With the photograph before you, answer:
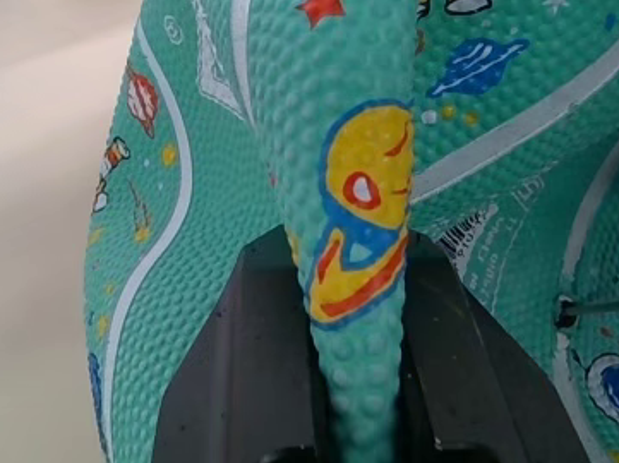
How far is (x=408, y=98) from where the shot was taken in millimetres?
65

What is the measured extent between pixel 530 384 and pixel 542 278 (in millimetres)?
94

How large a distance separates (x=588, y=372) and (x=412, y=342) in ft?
0.32

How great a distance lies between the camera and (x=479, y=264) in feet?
0.46

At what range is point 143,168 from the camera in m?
0.13

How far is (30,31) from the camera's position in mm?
332

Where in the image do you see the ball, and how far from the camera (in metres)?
[438,105], 0.099 metres

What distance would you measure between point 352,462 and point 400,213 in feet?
0.08

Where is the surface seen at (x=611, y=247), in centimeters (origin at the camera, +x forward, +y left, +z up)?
(15.9, -6.8, -0.4)

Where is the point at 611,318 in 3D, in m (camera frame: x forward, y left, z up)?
(0.156, -0.066, -0.019)

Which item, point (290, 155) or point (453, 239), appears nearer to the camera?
point (290, 155)

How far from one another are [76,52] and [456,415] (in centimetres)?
30.8

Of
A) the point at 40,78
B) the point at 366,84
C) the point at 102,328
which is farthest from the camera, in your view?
the point at 40,78

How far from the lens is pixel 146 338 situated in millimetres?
109

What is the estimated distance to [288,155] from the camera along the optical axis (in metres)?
0.07

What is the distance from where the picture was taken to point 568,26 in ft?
0.33

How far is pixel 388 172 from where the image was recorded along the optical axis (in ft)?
0.21

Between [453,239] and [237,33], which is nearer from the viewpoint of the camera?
[237,33]
